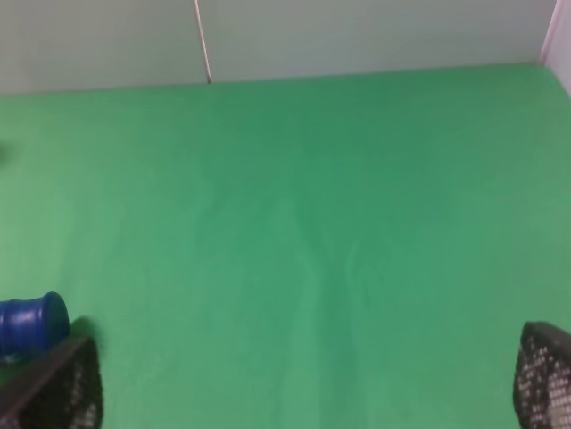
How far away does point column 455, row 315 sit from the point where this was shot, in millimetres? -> Roughly 440 mm from the viewpoint.
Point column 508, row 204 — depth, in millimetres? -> I'd estimate 531 mm.
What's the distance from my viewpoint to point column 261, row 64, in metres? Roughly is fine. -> Roughly 0.69 m from the viewpoint.
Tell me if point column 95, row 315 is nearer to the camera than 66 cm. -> Yes
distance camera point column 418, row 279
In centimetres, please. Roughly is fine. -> Depth: 47 cm.
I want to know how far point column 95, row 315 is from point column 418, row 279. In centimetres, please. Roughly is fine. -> It's about 27 cm.
